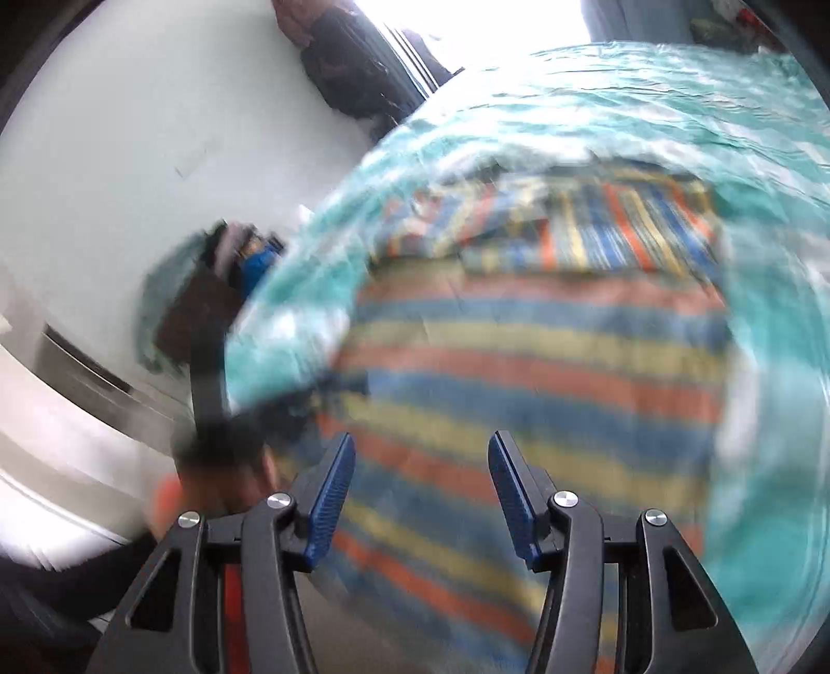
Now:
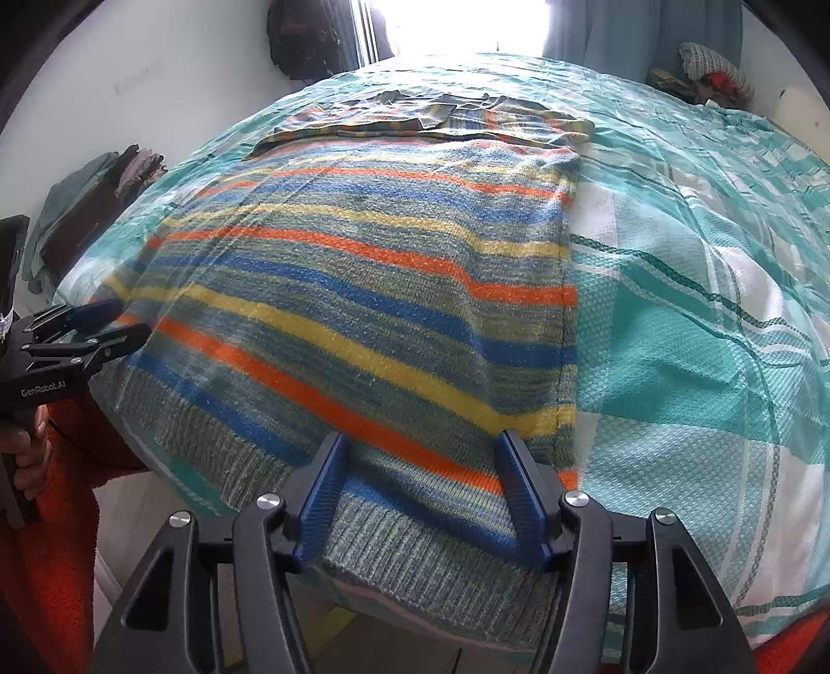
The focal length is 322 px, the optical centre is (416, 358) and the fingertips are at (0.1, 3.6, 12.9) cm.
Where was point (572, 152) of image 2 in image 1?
[720, 298]
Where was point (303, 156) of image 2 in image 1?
[439, 321]
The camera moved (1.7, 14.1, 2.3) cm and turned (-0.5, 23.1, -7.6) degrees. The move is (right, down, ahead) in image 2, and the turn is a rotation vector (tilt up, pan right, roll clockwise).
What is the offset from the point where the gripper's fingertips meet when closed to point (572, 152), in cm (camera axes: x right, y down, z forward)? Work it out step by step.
Match in image 1: (720, 298)
Lens distortion: too large to triangulate
Depth ≈ 19.6 cm
Right of the camera ≈ 12.5 cm
Down from the camera ≈ -16.6 cm
Offset = (right, down, depth) − fingertips = (12.5, -16.6, 19.6) − (0.1, 3.6, 12.9) = (12.4, -20.2, 6.7) cm
Between the fingers? no
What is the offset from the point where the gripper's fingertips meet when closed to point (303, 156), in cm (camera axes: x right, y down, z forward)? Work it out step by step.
Match in image 1: (439, 321)
Lens distortion: too large to triangulate
Depth ≈ 23.1 cm
Right of the camera ≈ -10.0 cm
Down from the camera ≈ -18.0 cm
Offset = (right, down, depth) − fingertips = (-10.0, -18.0, 23.1) − (0.1, 3.6, 12.9) = (-10.1, -21.6, 10.2) cm
Between the fingers? no
